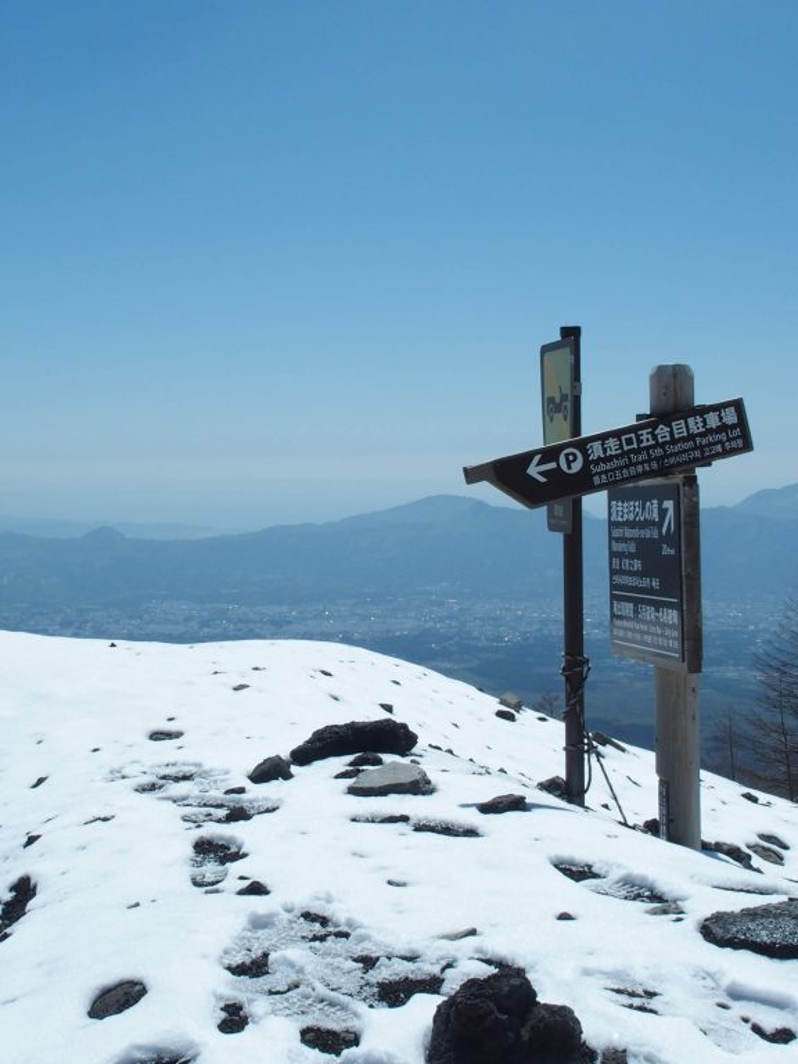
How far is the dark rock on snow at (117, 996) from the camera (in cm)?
564.1
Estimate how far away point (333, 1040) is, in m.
5.102
